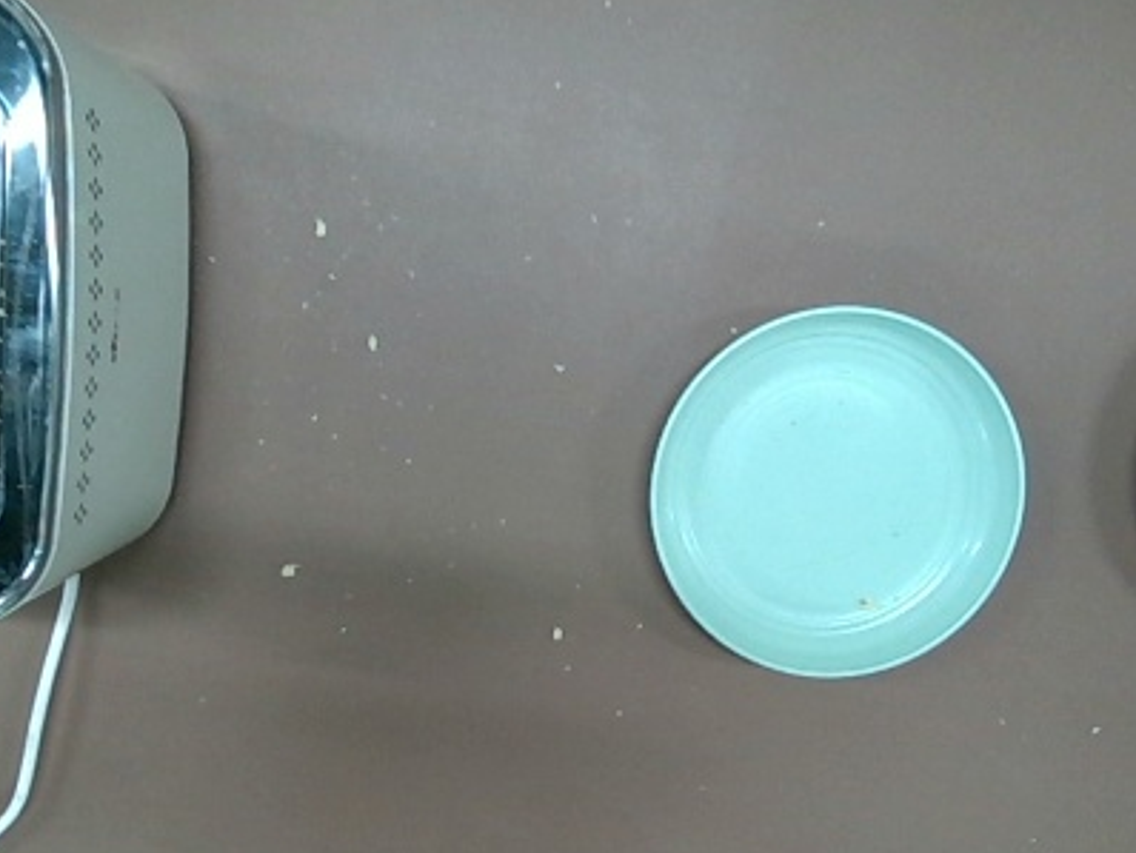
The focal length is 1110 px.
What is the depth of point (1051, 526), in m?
0.61
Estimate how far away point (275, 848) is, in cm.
63.4
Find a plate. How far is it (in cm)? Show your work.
Position in the image: (834, 500)
Edge pixels: (652, 492), (1023, 492)
Span in pixels = 1023 − 652 = 371 px
Actual span ≈ 19.7 cm
Distance from the camera = focal length × actual span ÷ span in pixels = 1110 × 19.7 ÷ 371 = 58.9 cm
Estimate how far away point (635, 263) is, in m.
0.59
